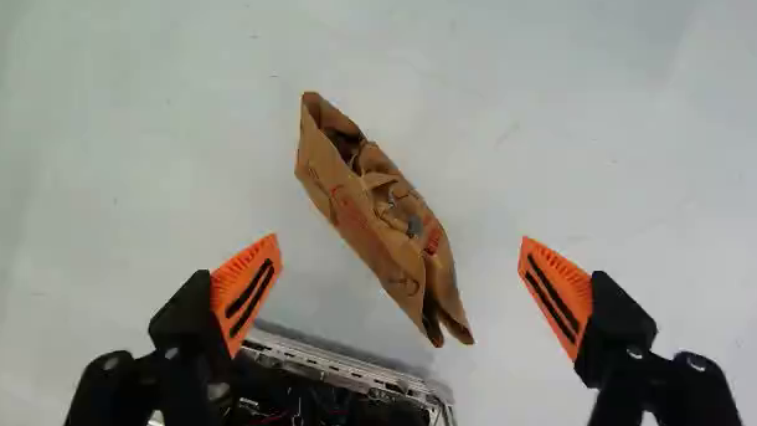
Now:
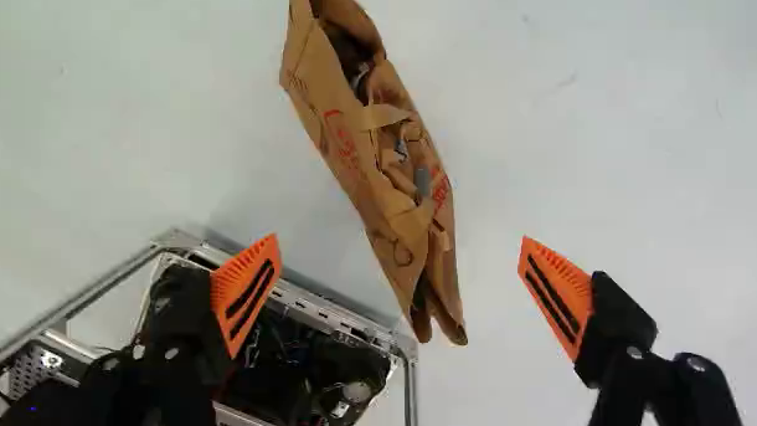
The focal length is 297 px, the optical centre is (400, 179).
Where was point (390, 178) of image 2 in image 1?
[386, 222]
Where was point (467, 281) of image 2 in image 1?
[483, 316]
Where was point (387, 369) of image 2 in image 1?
[427, 420]
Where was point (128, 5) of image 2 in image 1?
[173, 142]
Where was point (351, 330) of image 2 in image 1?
[385, 386]
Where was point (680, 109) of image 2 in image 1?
[611, 130]
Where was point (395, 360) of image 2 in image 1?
[432, 409]
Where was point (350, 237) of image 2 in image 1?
[369, 295]
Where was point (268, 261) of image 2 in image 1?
on the gripper
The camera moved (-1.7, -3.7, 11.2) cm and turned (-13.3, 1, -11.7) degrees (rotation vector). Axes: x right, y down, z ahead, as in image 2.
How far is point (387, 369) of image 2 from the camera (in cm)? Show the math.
In image 1: (427, 420)
Lens distortion: small
Without the rotation = (427, 420) rotated by (13.3, -1, 11.7) degrees = (382, 323)
Disparity in y = 323 - 369 = -46 px
Pixels from centre = 323 - 179 = 144 px
Depth = (focal length * move down - pixels from centre * move ahead) / disparity = (297 * (-3.7) - 144 * 11.2) / (-46) = (-1098.9 - 1612.8) / (-46) = -2711.7 / (-46) = 58.9 cm
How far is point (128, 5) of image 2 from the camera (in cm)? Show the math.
In image 1: (173, 142)
Lens distortion: too large to triangulate
Depth by eye: about 48.2 cm
